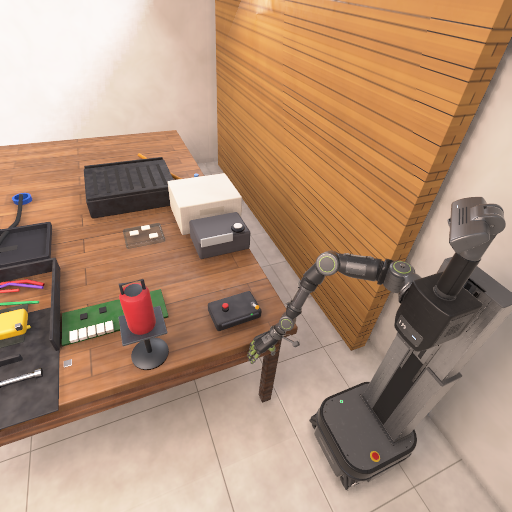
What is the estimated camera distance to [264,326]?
4.995 feet

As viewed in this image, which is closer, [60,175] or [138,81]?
[60,175]

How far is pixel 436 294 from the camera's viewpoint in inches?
40.69

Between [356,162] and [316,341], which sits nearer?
[356,162]

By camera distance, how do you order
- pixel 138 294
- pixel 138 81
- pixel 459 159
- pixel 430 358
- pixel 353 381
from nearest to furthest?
pixel 138 294 → pixel 430 358 → pixel 459 159 → pixel 353 381 → pixel 138 81

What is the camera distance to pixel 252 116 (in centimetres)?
301.2

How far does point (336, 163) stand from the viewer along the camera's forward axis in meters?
2.016

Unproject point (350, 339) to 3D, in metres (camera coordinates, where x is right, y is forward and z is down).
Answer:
(0.654, 2.300, 0.578)

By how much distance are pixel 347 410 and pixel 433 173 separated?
1.255 metres

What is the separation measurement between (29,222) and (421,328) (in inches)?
84.89

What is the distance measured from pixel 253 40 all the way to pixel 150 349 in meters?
2.526

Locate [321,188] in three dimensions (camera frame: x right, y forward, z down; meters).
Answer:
(0.439, 2.227, -0.452)

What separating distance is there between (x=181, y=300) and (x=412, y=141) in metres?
1.287

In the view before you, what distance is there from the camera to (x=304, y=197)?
96.93 inches

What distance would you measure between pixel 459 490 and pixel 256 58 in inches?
124.47

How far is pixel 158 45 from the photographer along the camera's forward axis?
337.4 cm

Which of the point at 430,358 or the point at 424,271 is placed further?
the point at 424,271

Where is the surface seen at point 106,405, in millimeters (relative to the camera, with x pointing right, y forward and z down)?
(-578, 1284, 578)

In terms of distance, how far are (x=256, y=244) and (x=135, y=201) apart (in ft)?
4.365

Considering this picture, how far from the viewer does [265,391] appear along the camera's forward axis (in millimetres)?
1924

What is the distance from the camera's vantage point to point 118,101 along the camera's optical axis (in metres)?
3.547

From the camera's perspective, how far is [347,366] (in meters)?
2.235

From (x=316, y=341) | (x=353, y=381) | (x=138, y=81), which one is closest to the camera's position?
(x=353, y=381)
